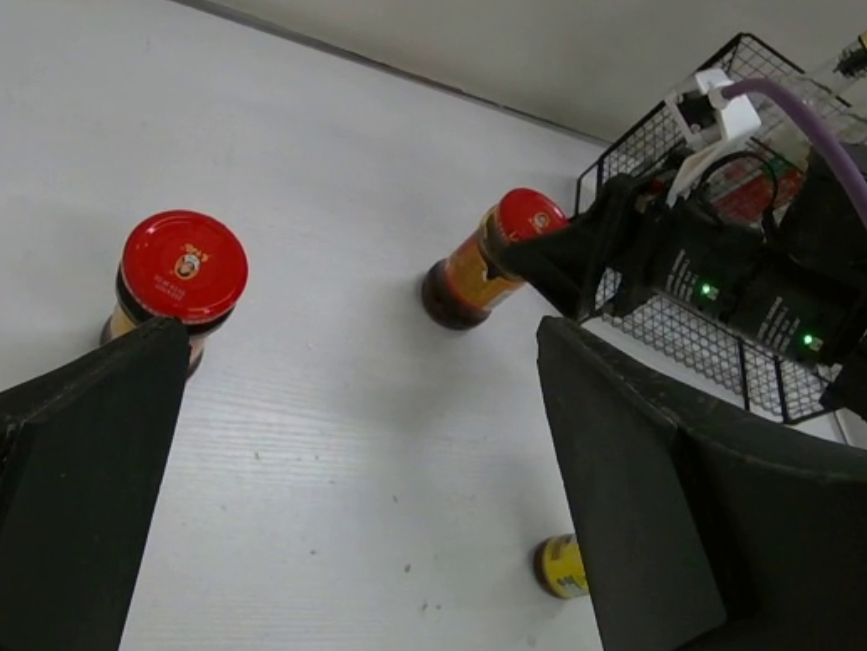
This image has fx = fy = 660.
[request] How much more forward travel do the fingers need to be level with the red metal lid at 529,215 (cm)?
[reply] about 24.6 centimeters
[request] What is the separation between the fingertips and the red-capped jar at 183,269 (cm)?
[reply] about 21.6 centimeters
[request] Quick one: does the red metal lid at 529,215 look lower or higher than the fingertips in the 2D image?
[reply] higher
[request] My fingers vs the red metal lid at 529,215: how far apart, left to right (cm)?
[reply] 11.1 centimeters right
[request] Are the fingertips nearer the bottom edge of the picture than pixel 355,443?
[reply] no
